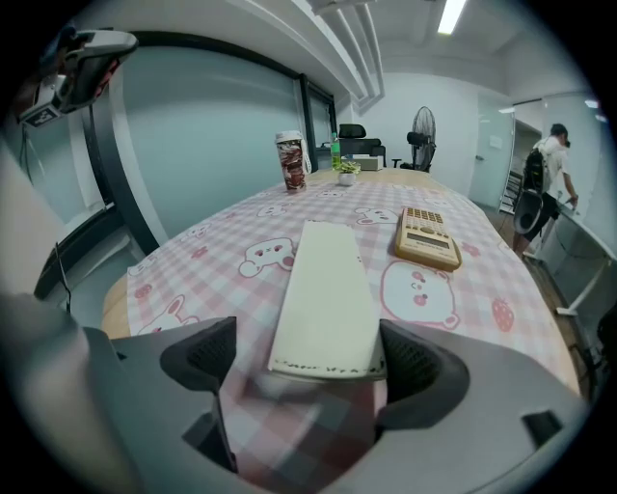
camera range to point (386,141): 221 cm
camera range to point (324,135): 169 cm
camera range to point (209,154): 66 cm
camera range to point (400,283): 13 cm
